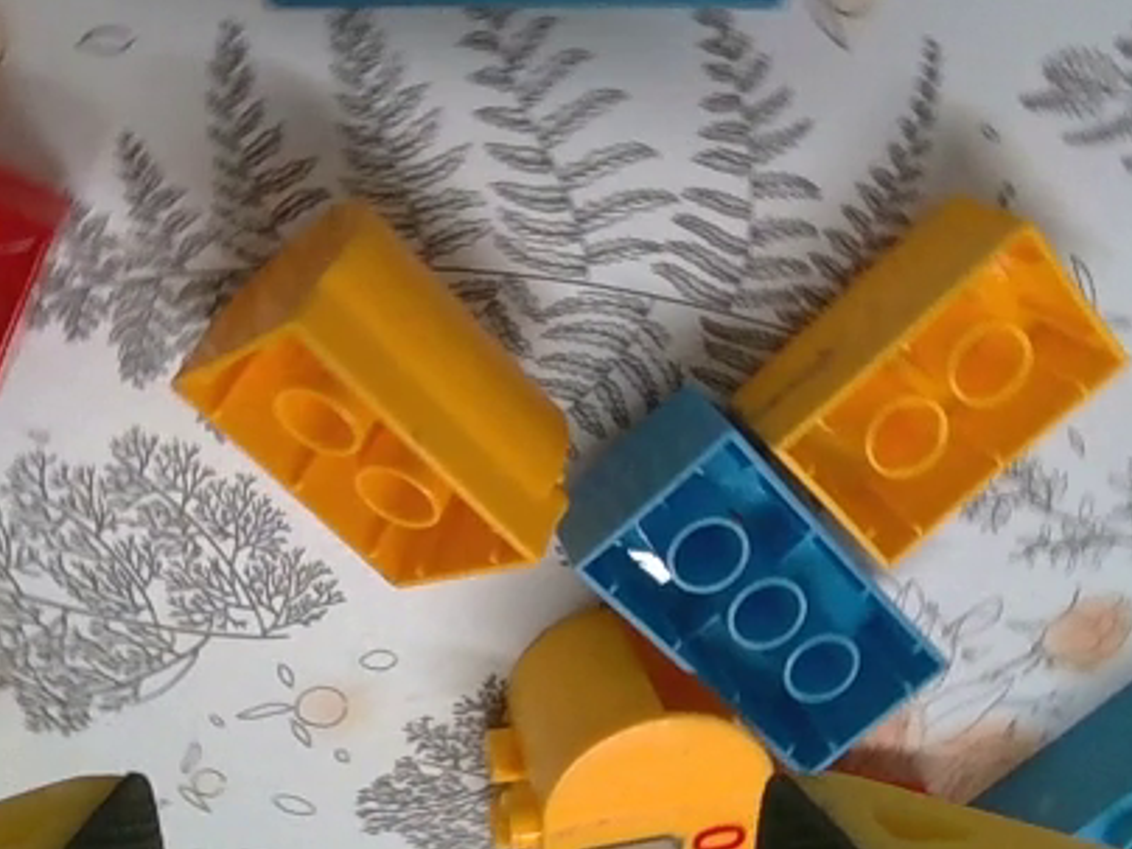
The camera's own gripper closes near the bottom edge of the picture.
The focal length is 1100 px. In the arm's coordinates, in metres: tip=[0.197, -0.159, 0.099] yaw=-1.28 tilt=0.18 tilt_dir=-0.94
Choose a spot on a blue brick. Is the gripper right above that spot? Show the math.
Blue brick: at (687, 533)
Where the gripper would land: (370, 489)
Gap right in the picture ≈ 0.049 m
Gap up in the picture ≈ -0.013 m
Picture right, in the arm's axes = (cos(yaw), sin(yaw)) = (cos(-1.28), sin(-1.28)) = (0.287, -0.958)
Picture up, in the arm's axes = (-sin(yaw), cos(yaw)) = (0.958, 0.287)
Move = gap right × picture right + gap up × picture up = 0.049 × (0.287, -0.958) + (-0.013) × (0.958, 0.287) = (0.002, -0.051) m
Goal = tip + move = (0.197, -0.159) + (0.002, -0.051) = (0.199, -0.210) m
Length of the move = √(0.002² + (-0.051)²) = 0.051 m
Lined up (within 0.02 m)? 0.051 ≥ 0.02, so no
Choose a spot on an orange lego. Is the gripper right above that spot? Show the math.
Orange lego: at (346, 368)
Where the gripper would land: (370, 489)
Gap right in the picture ≈ -0.003 m
Gap up in the picture ≈ 0.024 m
Picture right, in the arm's axes = (cos(yaw), sin(yaw)) = (cos(-1.28), sin(-1.28)) = (0.287, -0.958)
Picture up, in the arm's axes = (-sin(yaw), cos(yaw)) = (0.958, 0.287)
Move = gap right × picture right + gap up × picture up = -0.003 × (0.287, -0.958) + 0.024 × (0.958, 0.287) = (0.022, 0.010) m
Goal = tip + move = (0.197, -0.159) + (0.022, 0.010) = (0.219, -0.149) m
Length of the move = √(0.022² + 0.010²) = 0.024 m
Lined up (within 0.02 m)? 0.024 ≥ 0.02, so no
